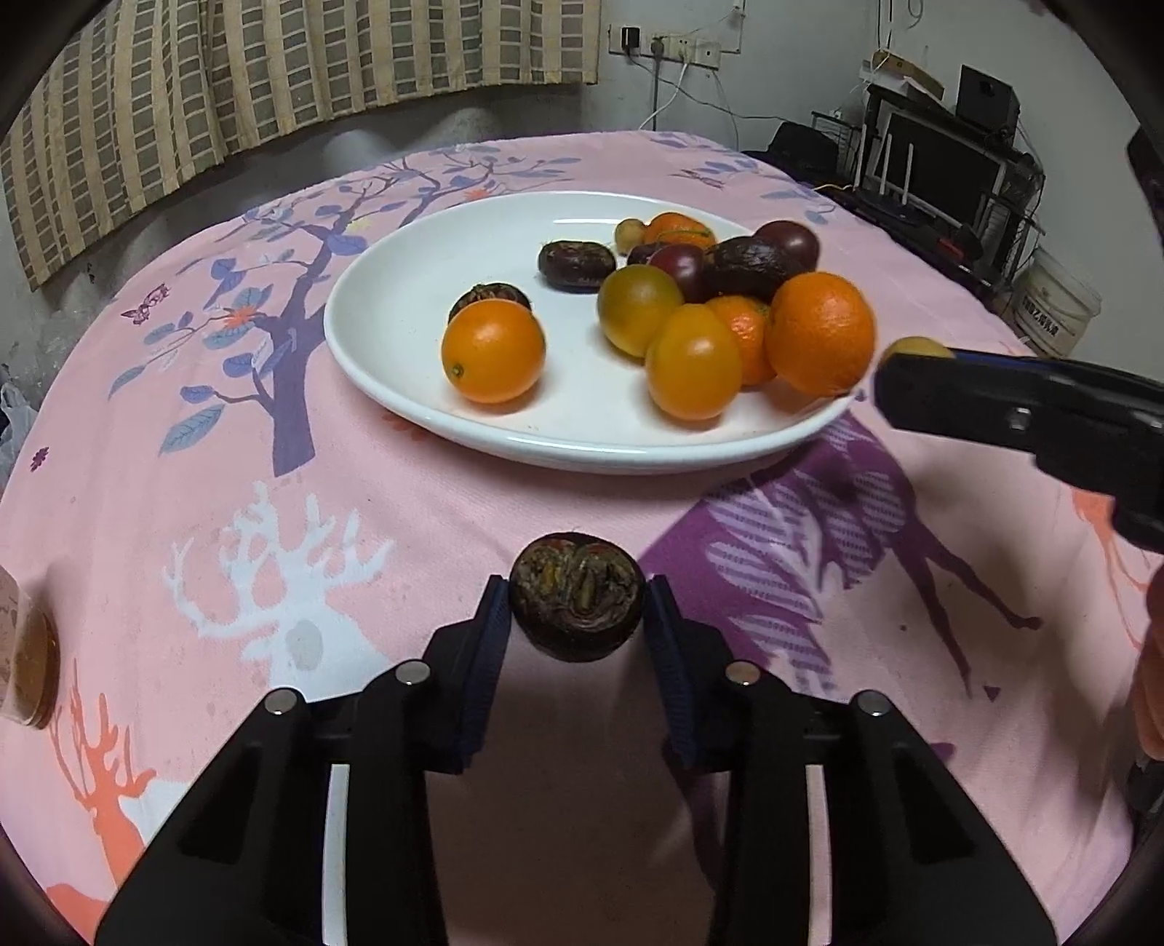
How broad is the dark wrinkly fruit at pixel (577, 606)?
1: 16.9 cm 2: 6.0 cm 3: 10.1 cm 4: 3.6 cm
4
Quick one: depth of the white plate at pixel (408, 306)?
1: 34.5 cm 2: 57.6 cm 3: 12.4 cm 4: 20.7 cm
4
